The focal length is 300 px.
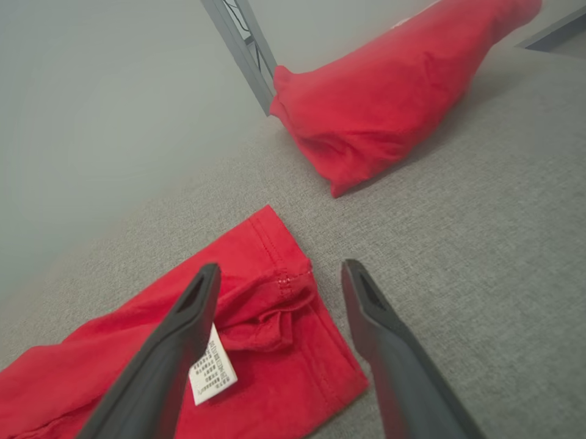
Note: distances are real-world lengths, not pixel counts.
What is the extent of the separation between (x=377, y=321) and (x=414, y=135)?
14.1 centimetres

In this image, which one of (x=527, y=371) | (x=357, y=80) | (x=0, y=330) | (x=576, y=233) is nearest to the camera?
(x=527, y=371)

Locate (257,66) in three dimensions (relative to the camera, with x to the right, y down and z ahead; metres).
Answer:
(-0.073, -0.309, 0.632)

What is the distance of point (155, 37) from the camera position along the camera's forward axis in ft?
1.803

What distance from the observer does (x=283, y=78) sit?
10.92 inches

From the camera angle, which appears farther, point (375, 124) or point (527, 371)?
point (375, 124)

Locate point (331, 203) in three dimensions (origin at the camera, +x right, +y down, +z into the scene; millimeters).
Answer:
(25, -10, 207)

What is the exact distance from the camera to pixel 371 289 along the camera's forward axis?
0.091 metres

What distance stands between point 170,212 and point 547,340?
0.305 m

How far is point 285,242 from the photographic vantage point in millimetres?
177

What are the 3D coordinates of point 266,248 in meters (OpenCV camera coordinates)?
(-0.016, 0.018, 0.180)

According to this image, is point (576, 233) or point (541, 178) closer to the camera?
point (576, 233)

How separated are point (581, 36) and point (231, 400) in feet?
3.891

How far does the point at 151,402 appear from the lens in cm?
5.6

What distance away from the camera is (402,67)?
18.4 cm

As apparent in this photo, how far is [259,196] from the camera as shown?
25.3cm

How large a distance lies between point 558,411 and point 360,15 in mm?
720

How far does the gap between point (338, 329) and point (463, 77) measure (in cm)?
15.7

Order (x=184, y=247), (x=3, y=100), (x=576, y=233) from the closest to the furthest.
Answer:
1. (x=576, y=233)
2. (x=184, y=247)
3. (x=3, y=100)

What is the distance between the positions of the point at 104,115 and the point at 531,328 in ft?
2.305

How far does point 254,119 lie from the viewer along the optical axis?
26.81 inches

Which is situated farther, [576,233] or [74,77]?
[74,77]

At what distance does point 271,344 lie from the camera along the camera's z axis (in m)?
0.130
